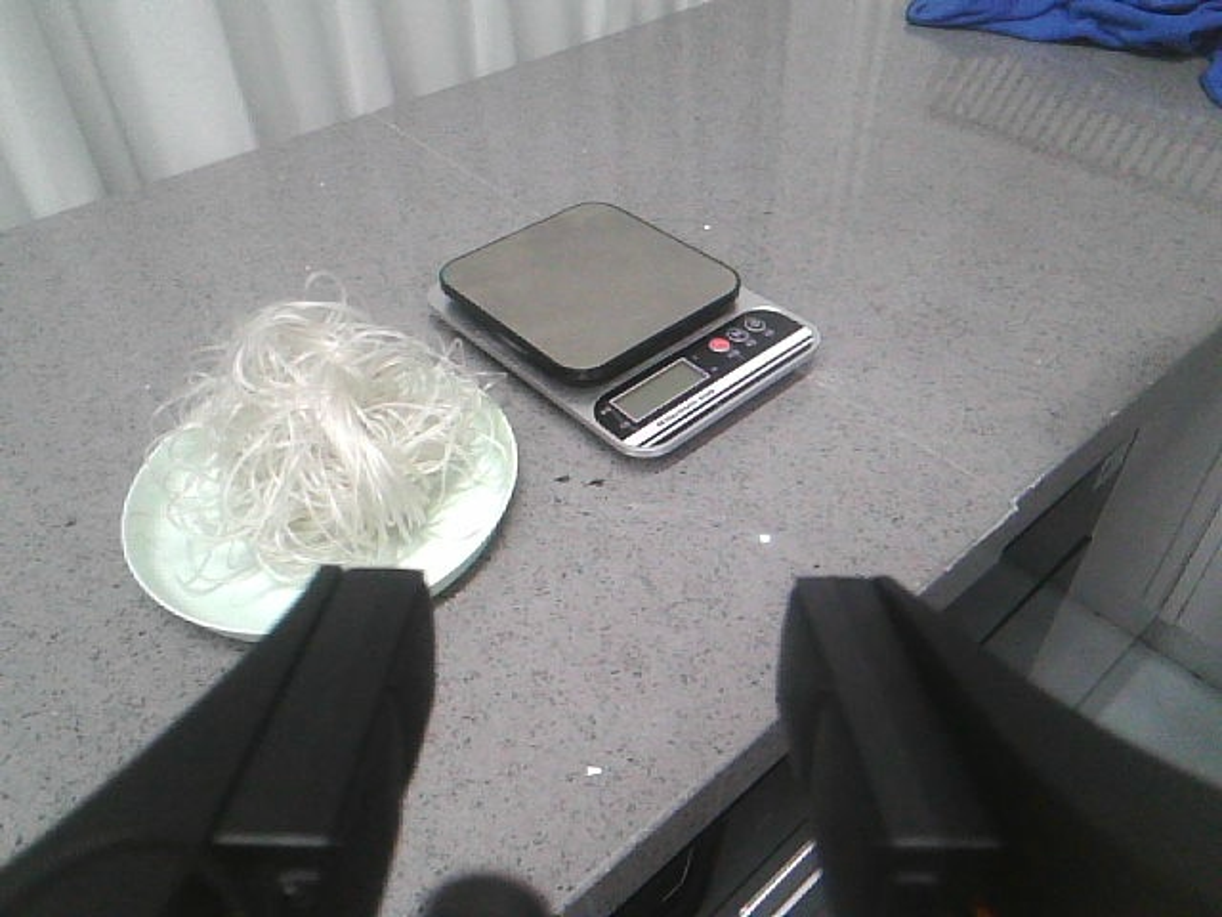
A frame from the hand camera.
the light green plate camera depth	17 inches
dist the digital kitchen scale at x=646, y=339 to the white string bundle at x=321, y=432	7 inches
